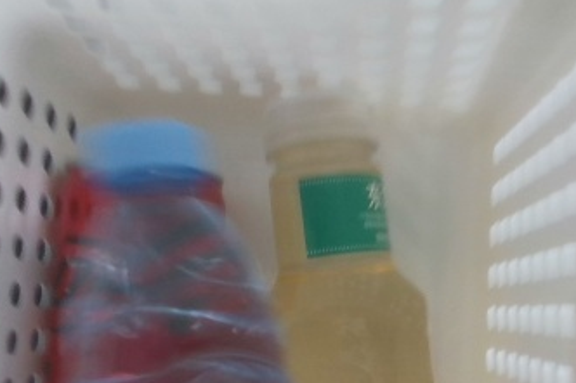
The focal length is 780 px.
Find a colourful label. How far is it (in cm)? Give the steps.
Position in the image: (342, 198)
Edges: (303, 218), (384, 210)
Apparent size = sqrt((384 - 303)**2 + (218 - 210)**2) = 81 px
Physical size ~ 2.8 cm
Depth = focal length * physical size / apparent size = 780 * 2.8 / 81 = 27.0 cm
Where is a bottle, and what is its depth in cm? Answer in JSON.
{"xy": [349, 305], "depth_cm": 25.8}
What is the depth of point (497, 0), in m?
0.219
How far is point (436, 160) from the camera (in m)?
0.306
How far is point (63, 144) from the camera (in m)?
0.279
